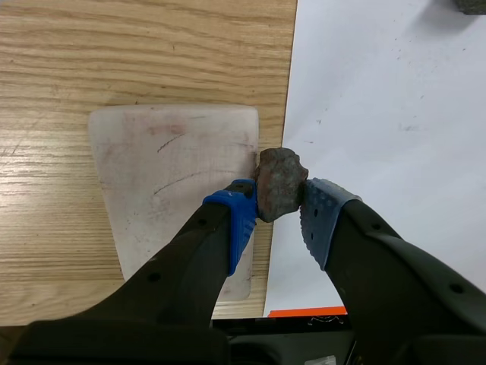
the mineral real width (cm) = 2.1
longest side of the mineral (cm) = 3.0
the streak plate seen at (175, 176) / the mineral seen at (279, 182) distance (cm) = 4.3
